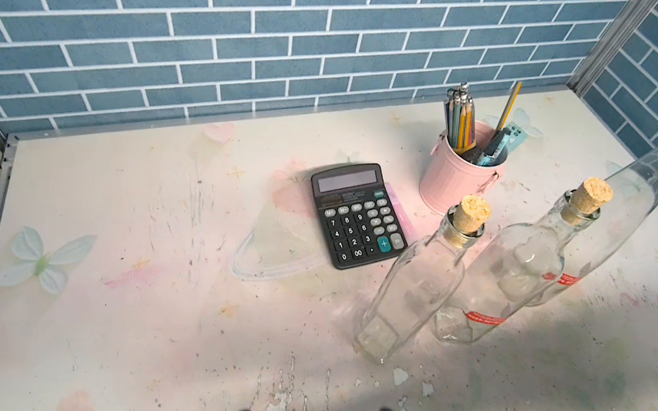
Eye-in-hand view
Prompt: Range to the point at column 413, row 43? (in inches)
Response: 27.4 in or so.

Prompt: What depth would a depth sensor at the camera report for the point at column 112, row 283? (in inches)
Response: It's roughly 19.1 in from the lens.

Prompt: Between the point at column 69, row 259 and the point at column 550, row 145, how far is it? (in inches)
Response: I'd say 33.6 in.

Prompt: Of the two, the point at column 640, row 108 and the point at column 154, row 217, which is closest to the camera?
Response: Should be the point at column 154, row 217.

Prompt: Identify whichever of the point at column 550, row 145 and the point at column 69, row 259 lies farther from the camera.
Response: That would be the point at column 550, row 145.

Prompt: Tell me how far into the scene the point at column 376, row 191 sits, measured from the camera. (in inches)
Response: Approximately 23.6 in.

